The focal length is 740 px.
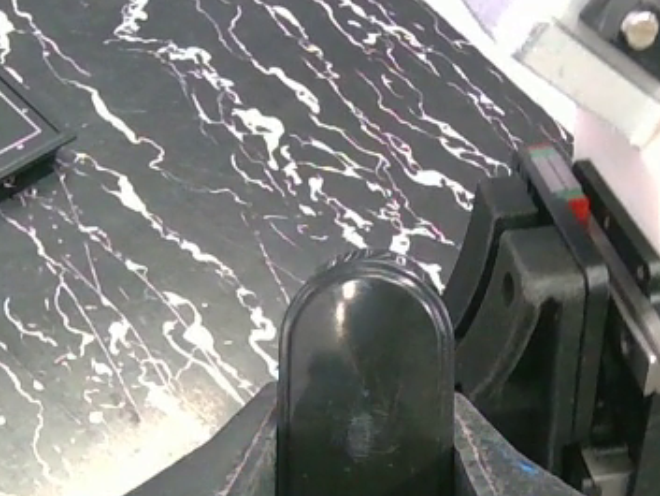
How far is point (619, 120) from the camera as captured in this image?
13.3cm

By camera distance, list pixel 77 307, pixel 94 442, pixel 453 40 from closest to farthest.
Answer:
pixel 94 442, pixel 77 307, pixel 453 40

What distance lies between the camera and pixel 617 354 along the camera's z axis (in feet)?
0.500

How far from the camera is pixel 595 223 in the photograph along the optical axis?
0.545 feet

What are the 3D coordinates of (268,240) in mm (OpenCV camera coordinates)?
(-43, -5, 520)

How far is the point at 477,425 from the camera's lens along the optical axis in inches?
4.55

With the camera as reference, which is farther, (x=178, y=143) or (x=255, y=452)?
(x=178, y=143)

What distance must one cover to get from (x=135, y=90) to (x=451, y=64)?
11.75 inches

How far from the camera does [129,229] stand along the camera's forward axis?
1.599 ft

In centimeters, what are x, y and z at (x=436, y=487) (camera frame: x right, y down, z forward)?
(1.7, 3.8, 11.2)

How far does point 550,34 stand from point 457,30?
2.078ft

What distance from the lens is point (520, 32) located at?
0.424 feet

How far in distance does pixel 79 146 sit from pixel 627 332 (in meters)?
0.439

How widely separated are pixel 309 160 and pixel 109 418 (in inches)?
9.89

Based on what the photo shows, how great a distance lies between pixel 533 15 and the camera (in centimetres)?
12.6

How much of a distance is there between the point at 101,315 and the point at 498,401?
0.335 m

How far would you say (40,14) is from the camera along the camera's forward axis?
0.558 metres

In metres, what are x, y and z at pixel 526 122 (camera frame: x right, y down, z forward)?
(0.185, -0.117, 0.692)

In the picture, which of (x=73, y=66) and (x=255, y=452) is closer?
(x=255, y=452)

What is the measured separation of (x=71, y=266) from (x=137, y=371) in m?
0.079

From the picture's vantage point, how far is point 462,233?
1.931 feet

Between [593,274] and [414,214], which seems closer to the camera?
[593,274]

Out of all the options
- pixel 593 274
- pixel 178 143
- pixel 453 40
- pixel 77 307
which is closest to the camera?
pixel 593 274
